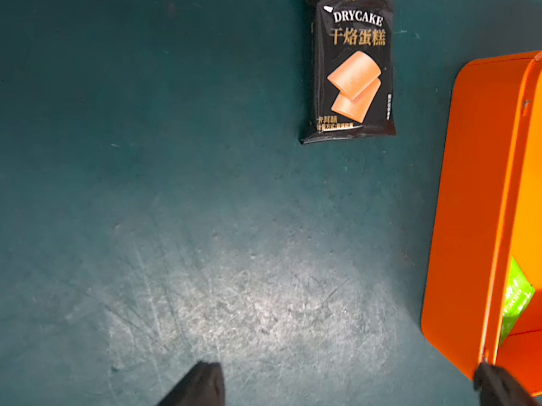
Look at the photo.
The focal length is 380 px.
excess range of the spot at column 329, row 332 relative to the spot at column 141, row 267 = 3.1 centimetres.
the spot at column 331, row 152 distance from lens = 19.8 centimetres.
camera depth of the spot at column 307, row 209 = 20.2 centimetres.
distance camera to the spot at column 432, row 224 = 22.3 centimetres.
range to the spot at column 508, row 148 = 17.1 centimetres.
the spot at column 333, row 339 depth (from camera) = 22.2 centimetres.
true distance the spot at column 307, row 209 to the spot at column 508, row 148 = 10.9 centimetres.
